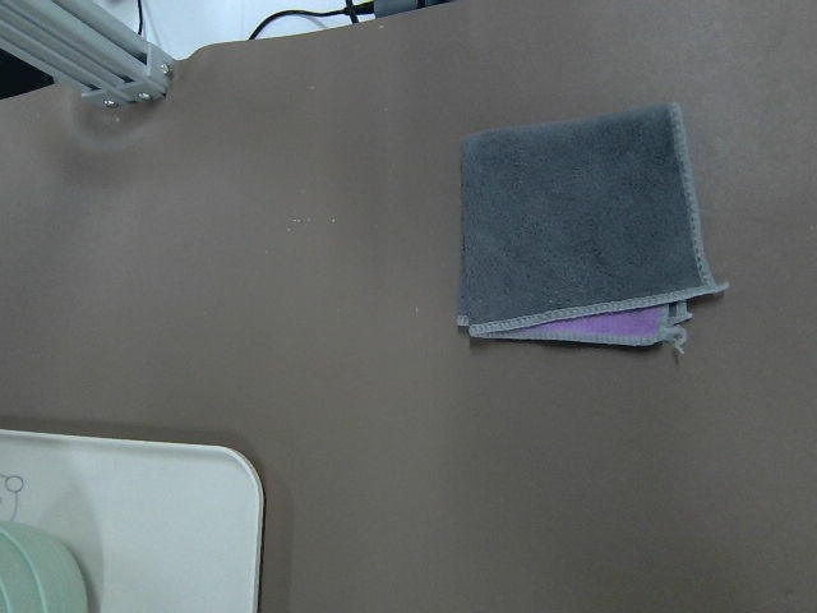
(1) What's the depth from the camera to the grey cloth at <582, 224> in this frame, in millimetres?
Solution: approximately 327 mm
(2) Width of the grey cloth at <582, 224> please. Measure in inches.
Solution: approximately 4.9 in
